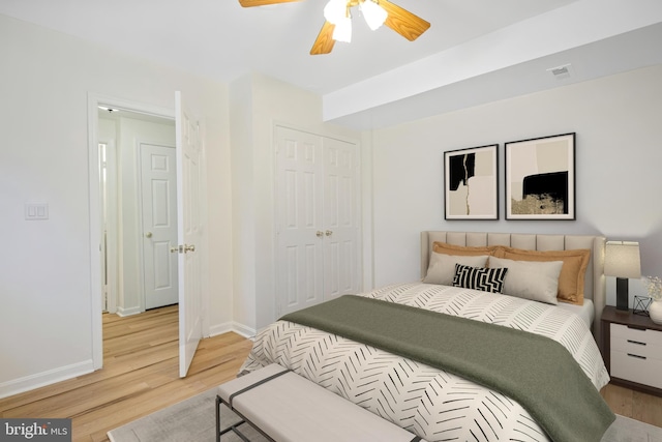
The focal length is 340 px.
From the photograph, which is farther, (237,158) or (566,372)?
(237,158)

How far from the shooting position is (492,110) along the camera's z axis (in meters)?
3.18

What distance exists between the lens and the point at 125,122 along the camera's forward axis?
3.93 meters

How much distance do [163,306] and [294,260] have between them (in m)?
2.06

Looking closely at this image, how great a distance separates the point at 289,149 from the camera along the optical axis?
346cm

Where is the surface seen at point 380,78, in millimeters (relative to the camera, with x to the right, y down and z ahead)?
(468, -1360, 3199)

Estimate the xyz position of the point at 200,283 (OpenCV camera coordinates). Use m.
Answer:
(-1.21, 0.58, 3.12)

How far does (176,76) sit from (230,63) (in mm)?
521

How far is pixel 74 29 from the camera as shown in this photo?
2.42 metres

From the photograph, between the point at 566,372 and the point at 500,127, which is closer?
the point at 566,372

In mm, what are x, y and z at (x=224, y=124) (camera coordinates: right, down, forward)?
(-1078, -978, 3414)

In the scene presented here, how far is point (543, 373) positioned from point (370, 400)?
0.74 metres

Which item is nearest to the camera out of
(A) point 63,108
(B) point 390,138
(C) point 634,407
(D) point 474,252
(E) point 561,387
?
(E) point 561,387

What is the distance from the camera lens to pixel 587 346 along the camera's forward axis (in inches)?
75.3

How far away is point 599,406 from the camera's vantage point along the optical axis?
150 centimetres

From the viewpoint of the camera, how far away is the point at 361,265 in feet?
14.1

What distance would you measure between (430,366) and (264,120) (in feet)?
8.54

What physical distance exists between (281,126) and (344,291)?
2044 millimetres

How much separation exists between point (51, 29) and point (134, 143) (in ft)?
5.58

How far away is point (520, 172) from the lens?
9.86 ft

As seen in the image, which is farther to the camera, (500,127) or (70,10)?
(500,127)

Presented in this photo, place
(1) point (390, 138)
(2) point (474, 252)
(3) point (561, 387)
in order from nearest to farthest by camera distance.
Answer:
(3) point (561, 387) → (2) point (474, 252) → (1) point (390, 138)

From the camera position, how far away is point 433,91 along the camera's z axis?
2.87 m
